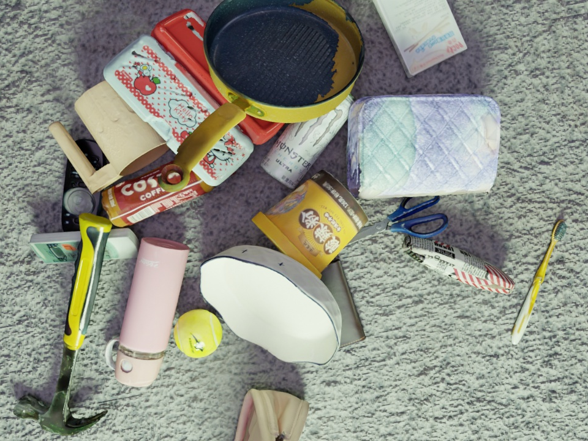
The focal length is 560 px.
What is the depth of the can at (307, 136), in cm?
74.9
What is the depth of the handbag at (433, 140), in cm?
73.5
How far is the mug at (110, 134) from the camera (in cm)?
72.9
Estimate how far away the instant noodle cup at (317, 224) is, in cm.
73.8
